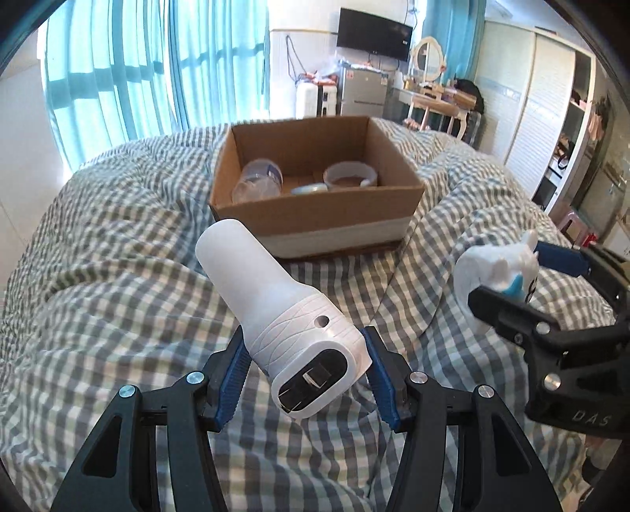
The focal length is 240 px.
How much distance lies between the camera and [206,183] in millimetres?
381

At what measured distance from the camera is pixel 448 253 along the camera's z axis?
0.27 meters

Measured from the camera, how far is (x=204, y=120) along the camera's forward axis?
1.87 m

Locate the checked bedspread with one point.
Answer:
(98,315)

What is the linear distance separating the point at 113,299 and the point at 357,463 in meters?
0.25

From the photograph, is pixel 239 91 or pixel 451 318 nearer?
pixel 451 318

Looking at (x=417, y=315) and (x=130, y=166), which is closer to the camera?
(x=417, y=315)

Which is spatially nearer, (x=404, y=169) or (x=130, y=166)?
(x=404, y=169)

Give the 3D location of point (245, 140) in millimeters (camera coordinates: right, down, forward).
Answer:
(-91, -197, 322)

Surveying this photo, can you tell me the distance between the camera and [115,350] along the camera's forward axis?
0.417ft

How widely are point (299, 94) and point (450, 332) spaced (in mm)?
2078

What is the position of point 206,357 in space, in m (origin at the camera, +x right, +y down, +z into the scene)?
(-0.075, 0.066, 0.164)

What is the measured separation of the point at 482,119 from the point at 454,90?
54.1cm

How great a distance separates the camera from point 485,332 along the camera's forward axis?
0.11 meters

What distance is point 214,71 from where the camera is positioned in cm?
152.4

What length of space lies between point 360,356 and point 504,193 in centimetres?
44.6

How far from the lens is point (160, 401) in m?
0.06

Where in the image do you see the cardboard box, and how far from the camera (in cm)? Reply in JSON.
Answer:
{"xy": [315, 220], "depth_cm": 23.6}

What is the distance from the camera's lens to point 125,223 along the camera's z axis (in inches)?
9.51
